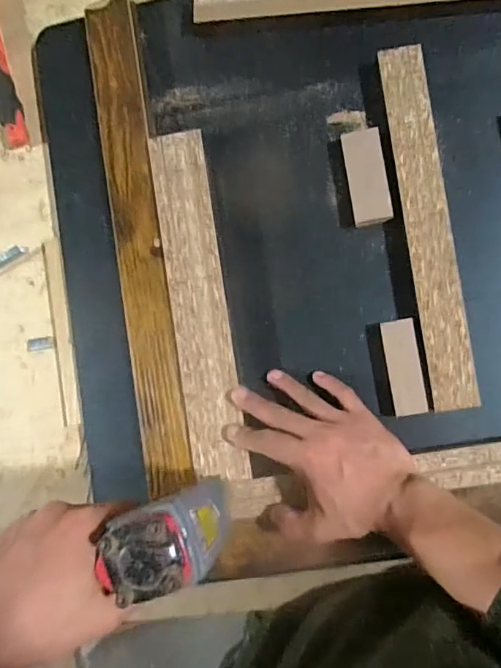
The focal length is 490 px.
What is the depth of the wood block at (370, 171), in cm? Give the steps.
Opposite edges: (358, 130), (375, 224)
Physical size ≈ 8.3 cm
Size in pixels = √((375 - 358)² + (224 - 130)²) = 96 px
Depth = focal length × physical size / size in pixels = 490 × 8.3 / 96 = 42.4 cm
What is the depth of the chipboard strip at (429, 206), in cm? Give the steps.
Opposite edges: (399, 46), (458, 409)
Physical size ≈ 31.1 cm
Size in pixels = √((458 - 399)² + (409 - 46)²) = 368 px
Depth = focal length × physical size / size in pixels = 490 × 31.1 / 368 = 41.4 cm
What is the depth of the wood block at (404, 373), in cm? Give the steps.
Opposite edges: (396, 320), (413, 414)
Physical size ≈ 8.1 cm
Size in pixels = √((413 - 396)² + (414 - 320)²) = 96 px
Depth = focal length × physical size / size in pixels = 490 × 8.1 / 96 = 41.3 cm
